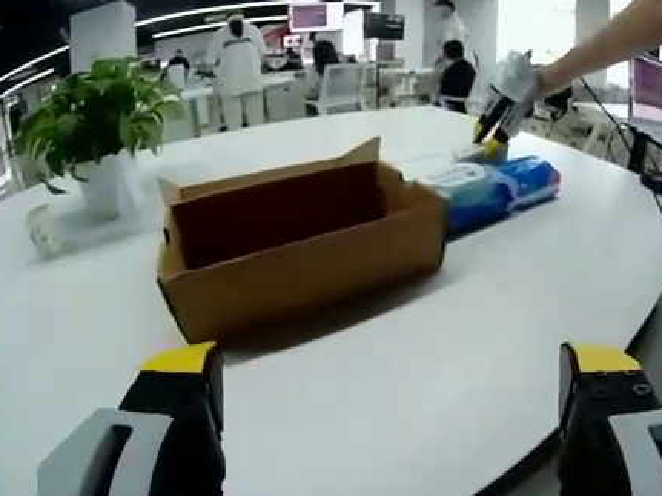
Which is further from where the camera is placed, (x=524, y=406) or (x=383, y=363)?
(x=383, y=363)

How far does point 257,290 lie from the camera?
284 mm

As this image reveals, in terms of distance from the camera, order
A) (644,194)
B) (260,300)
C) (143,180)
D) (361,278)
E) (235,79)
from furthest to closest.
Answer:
(235,79)
(143,180)
(644,194)
(361,278)
(260,300)

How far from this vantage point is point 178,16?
185.21 inches

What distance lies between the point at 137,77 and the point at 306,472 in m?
0.676

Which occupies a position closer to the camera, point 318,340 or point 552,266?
point 318,340

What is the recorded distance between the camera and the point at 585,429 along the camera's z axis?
0.053 metres

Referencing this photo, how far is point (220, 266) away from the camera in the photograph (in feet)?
0.845

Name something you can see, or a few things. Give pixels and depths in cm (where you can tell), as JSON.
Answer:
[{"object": "shoe box", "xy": [297, 244], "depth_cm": 27.5}, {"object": "potted plant", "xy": [105, 129]}, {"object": "table", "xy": [20, 344]}]

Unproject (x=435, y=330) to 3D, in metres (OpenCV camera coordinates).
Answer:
(0.096, 0.081, 0.291)

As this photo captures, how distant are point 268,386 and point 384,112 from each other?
1130 mm

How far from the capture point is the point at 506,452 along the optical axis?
0.177 m

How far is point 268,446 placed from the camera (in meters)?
0.211

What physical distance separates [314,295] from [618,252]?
1.385 ft

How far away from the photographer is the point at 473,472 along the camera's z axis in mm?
172

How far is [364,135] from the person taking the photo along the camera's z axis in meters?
0.872

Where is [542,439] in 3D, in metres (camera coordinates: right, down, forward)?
(0.149, 0.154, 0.175)

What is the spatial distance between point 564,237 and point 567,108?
4.457m
